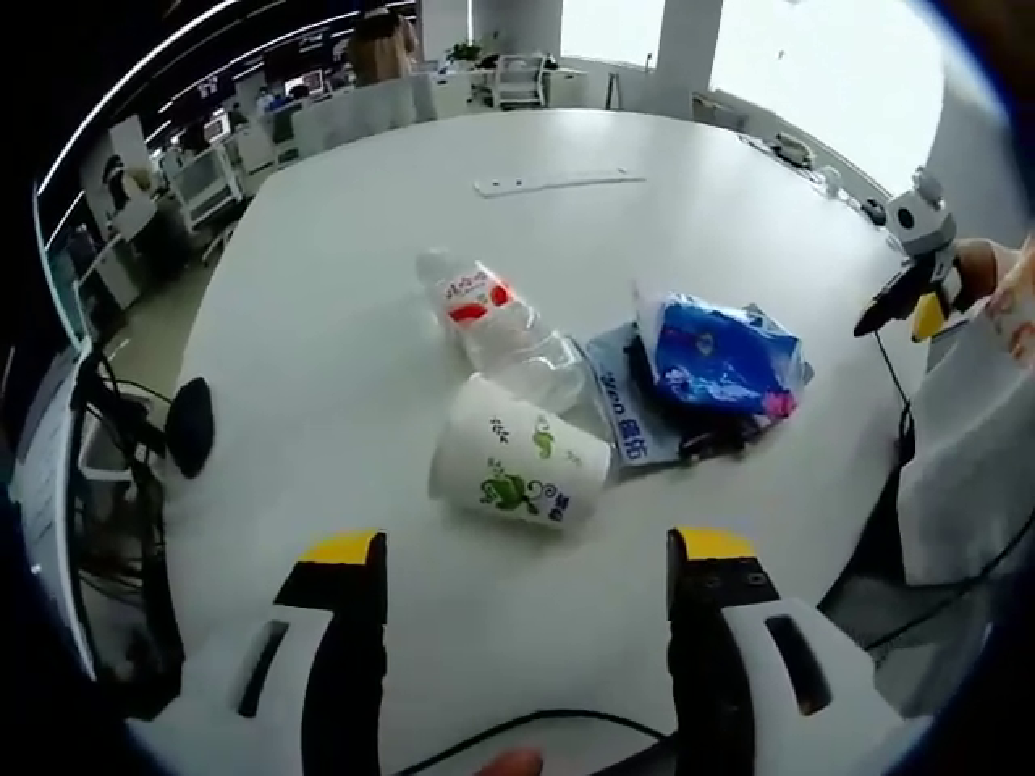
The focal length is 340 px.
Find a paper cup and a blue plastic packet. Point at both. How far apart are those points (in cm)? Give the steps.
Paper cup: pixel (508, 459), depth ≈ 15.6 cm
Blue plastic packet: pixel (717, 356), depth ≈ 21.5 cm
Gap across the image ≈ 15.3 cm
Depth gap = 21.5 − 15.6 = 5.9 cm
Total distance = √(gap across the image² + depth gap²) = √(15.3² + 5.9²) = 16.4 cm
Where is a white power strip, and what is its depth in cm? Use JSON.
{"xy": [497, 186], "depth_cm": 43.4}
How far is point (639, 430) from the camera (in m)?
0.214
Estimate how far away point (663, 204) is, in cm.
42.9
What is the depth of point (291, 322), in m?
0.286
